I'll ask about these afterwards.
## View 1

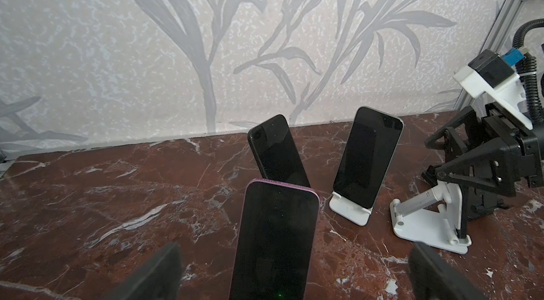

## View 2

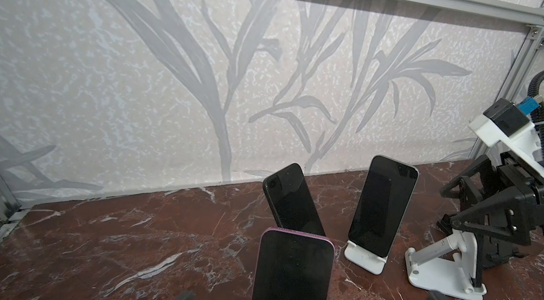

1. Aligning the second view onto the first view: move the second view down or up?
up
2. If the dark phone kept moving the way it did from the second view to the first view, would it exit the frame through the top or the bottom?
the top
